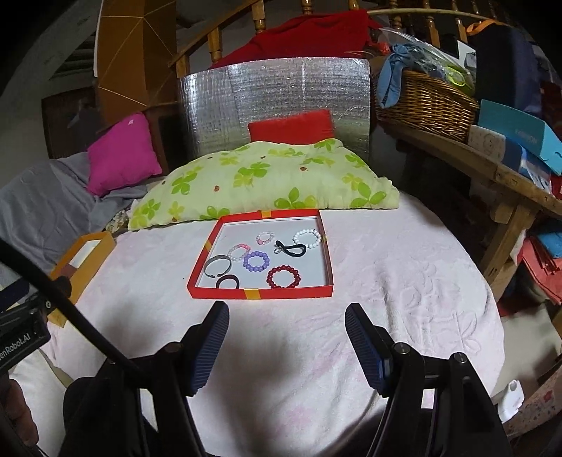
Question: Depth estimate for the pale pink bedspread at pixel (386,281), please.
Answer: 0.384 metres.

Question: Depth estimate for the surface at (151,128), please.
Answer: 0.793 metres.

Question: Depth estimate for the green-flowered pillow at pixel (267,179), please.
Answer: 0.593 metres.

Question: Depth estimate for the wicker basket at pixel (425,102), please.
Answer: 0.490 metres.

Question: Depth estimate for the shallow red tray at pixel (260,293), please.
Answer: 0.364 metres.

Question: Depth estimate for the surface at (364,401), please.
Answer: 0.227 metres.

